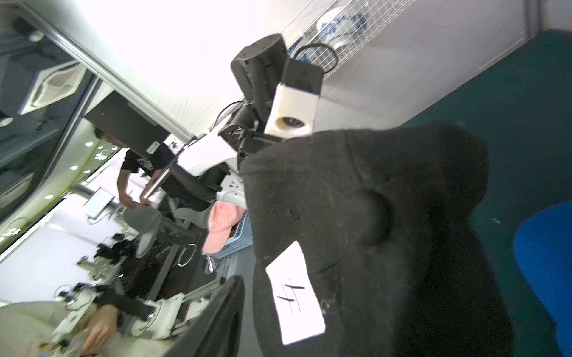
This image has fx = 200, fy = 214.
Relative to the camera, the spot at pixel (59, 31) is deeper than the spot at pixel (508, 158) by 9.9 cm.
Of the spot at pixel (302, 36) and the spot at pixel (214, 105), the shallower in depth is the spot at pixel (302, 36).
The camera sees the spot at pixel (234, 243) at a depth of 86.7 cm.
The spot at pixel (168, 51) appears at a camera distance of 56.8 cm.
